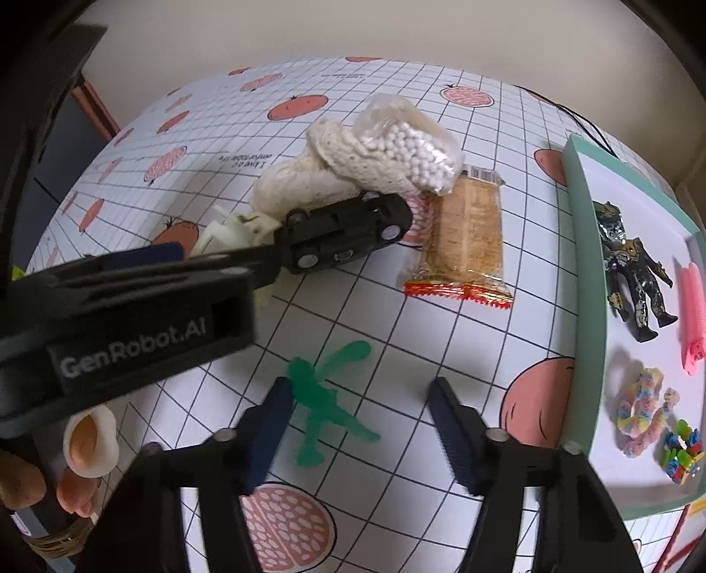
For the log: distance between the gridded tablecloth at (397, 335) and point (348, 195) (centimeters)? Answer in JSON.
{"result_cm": 8.2}

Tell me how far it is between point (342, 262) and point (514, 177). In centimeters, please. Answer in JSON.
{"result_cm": 15.6}

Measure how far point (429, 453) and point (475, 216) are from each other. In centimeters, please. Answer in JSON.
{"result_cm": 12.3}

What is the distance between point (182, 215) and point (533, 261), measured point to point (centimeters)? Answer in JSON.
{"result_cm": 27.3}

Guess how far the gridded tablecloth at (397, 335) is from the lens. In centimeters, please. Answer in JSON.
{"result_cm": 13.6}

